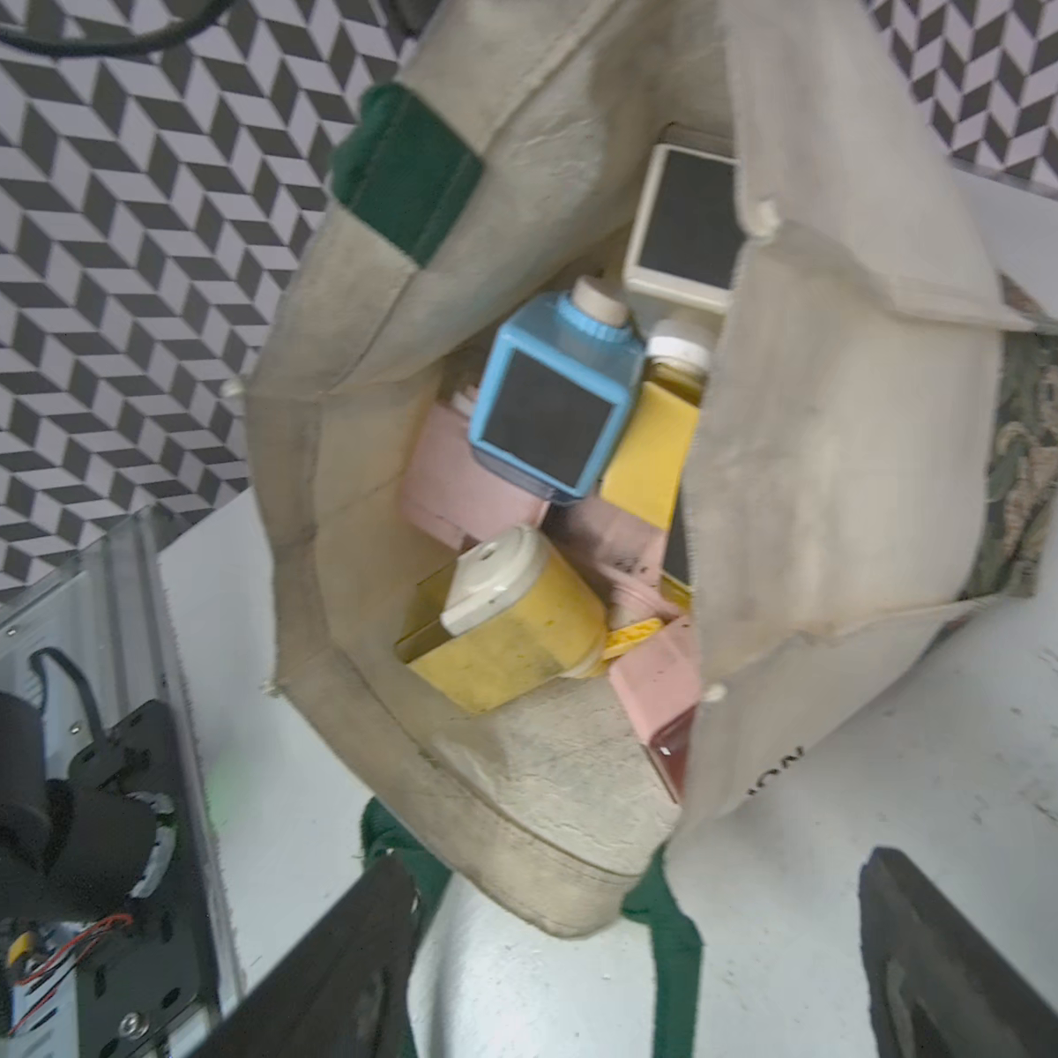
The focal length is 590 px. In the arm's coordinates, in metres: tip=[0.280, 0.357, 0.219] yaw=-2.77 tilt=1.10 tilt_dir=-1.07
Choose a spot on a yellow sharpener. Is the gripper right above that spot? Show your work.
Yellow sharpener: at (508, 614)
Where the gripper would land: (699, 958)
Error right in the image ~ -0.065 m
Error up in the image ~ 0.118 m
Image right, in the arm's axes = (cos(yaw), sin(yaw)) = (cos(-2.77), sin(-2.77)) = (-0.932, -0.363)
Image up, in the arm's axes = (-sin(yaw), cos(yaw)) = (0.363, -0.932)
Move = error right * image right + error up * image up = -0.065 * (-0.932, -0.363) + 0.118 * (0.363, -0.932) = (0.103, -0.086) m
Target = tip + move = (0.280, 0.357) + (0.103, -0.086) = (0.383, 0.271) m
Length of the move = sqrt(0.103**2 + (-0.086)**2) = 0.134 m
Lined up (within 0.02 m)? 0.134 >= 0.02, so no
